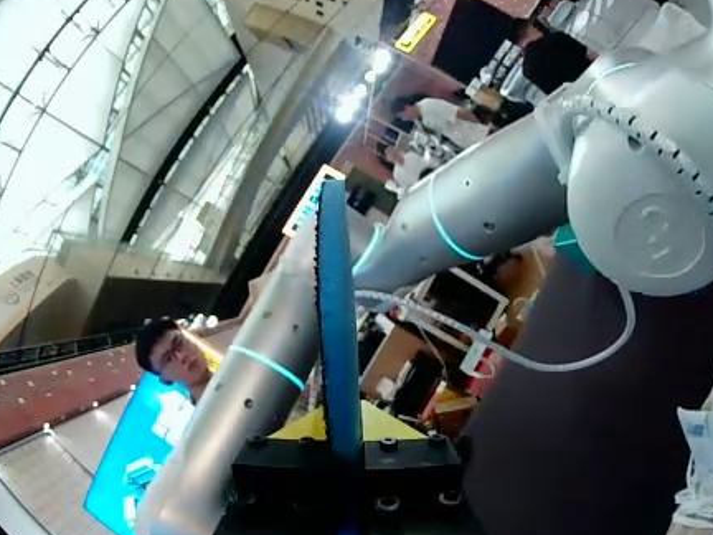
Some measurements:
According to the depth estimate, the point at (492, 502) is 2 ft from the camera.
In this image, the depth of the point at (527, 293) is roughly 8 ft.
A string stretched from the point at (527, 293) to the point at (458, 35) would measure 17 ft.
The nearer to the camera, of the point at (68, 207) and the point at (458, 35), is the point at (68, 207).
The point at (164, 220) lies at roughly 17 ft from the camera.
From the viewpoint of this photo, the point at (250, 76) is 18 ft away.
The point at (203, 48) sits 14 ft from the camera.
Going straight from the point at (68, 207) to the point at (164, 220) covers 6 ft.
